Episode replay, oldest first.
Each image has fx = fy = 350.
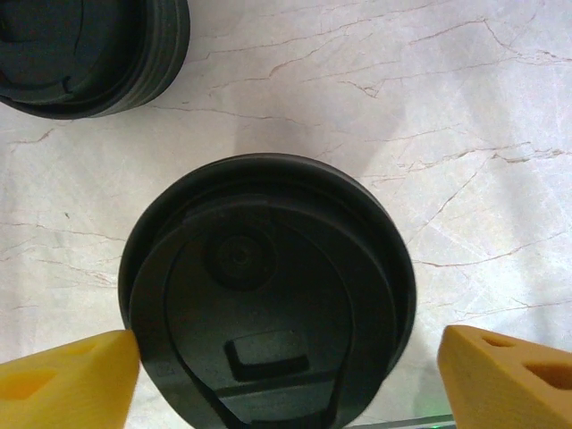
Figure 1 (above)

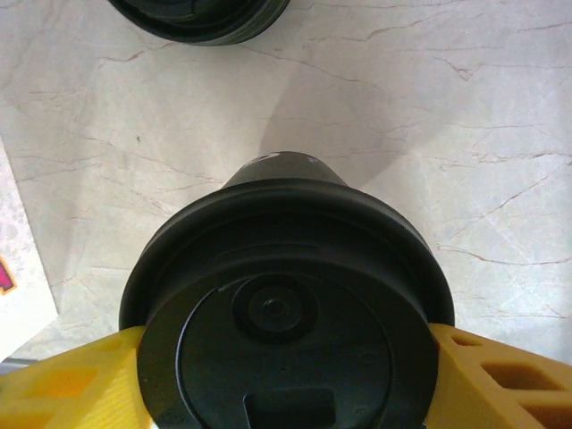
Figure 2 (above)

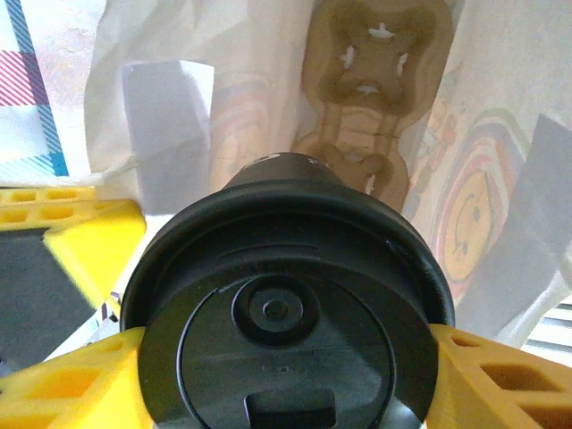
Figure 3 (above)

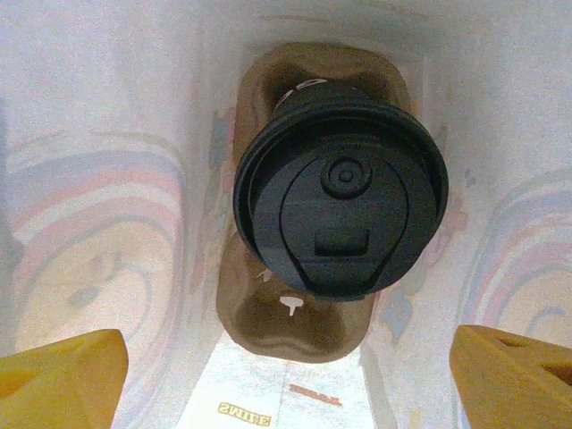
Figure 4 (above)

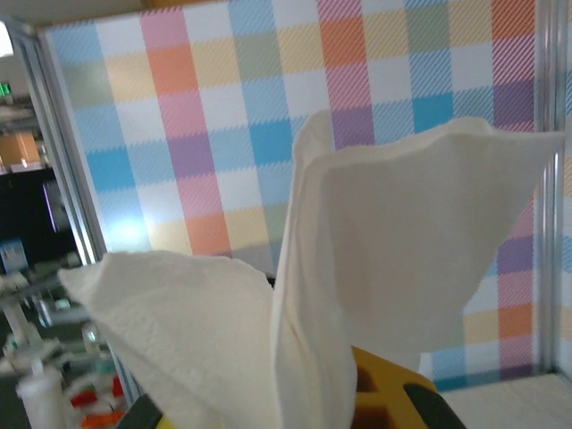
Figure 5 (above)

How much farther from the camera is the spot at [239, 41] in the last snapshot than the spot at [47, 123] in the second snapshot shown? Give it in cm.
47 cm
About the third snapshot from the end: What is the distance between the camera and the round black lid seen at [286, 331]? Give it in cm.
about 8 cm
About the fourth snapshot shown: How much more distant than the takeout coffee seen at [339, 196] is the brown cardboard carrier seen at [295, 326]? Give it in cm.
about 14 cm
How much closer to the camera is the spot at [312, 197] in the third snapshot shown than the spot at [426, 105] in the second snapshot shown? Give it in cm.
12 cm
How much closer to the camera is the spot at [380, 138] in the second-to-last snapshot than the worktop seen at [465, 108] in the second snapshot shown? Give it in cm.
7 cm
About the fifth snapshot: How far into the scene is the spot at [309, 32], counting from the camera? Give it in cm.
about 70 cm
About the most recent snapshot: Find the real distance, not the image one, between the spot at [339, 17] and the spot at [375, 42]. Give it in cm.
about 9 cm
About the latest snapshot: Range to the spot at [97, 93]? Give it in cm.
about 71 cm
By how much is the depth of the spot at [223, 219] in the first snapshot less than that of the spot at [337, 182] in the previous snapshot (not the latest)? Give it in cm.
5 cm
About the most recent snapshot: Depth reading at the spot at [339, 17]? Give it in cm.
about 70 cm
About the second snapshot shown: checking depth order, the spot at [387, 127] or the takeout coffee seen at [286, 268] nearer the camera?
the takeout coffee seen at [286, 268]
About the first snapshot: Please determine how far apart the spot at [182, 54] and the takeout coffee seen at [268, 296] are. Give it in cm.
about 15 cm
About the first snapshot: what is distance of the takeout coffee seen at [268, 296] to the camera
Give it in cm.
about 8 cm
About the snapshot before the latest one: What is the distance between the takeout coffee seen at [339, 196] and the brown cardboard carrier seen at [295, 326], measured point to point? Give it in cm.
about 17 cm
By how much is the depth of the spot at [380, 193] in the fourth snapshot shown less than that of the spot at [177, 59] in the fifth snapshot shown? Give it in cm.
57 cm
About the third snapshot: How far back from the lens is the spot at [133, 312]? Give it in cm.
about 9 cm
